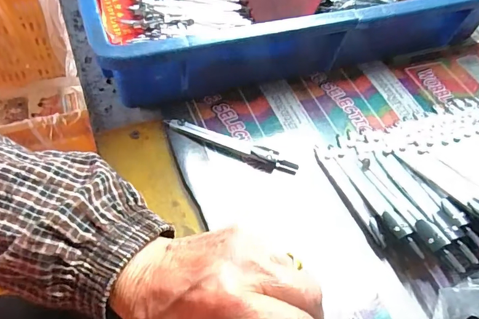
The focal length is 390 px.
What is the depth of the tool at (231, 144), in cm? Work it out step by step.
Edge pixels: (165, 125), (298, 169)
Actual span across the line of sight ≈ 11.7 cm
Span in pixels = sqrt((298 - 165)^2 + (169 - 125)^2) = 140 px
Depth = focal length * actual span / span in pixels = 390 * 11.7 / 140 = 32.6 cm
